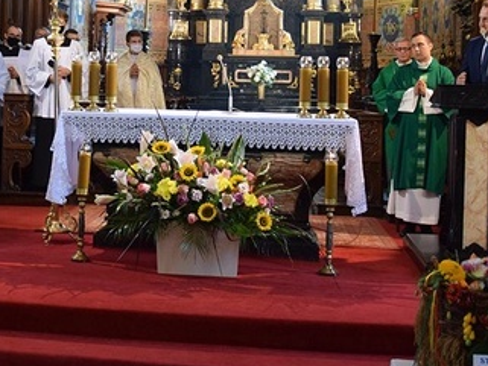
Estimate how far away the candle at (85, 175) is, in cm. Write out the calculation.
Endpoints: (85, 148), (82, 196)
Real size ≈ 35.2 cm
Apparent size = √((85 − 82)² + (196 − 148)²) = 48 px
Focal length ≈ 990 px
Depth = focal length × real size / apparent size = 990 × 35.2 / 48 = 726.0 cm
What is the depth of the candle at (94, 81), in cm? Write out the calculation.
Endpoints: (94, 59), (93, 104)
Real size ≈ 35.7 cm
Apparent size = √((94 − 93)² + (104 − 59)²) = 45 px
Depth = focal length × real size / apparent size = 990 × 35.7 / 45 = 785.4 cm
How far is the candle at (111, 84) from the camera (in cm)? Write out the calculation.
Endpoints: (112, 60), (110, 109)
Real size ≈ 38.8 cm
Apparent size = √((112 − 110)² + (109 − 60)²) = 49 px
Depth = focal length × real size / apparent size = 990 × 38.8 / 49 = 783.9 cm
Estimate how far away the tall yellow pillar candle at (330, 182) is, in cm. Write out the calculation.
Endpoints: (331, 152), (330, 206)
Real size ≈ 38.3 cm
Apparent size = √((331 − 330)² + (206 − 152)²) = 54 px
Depth = focal length × real size / apparent size = 990 × 38.3 / 54 = 702.2 cm
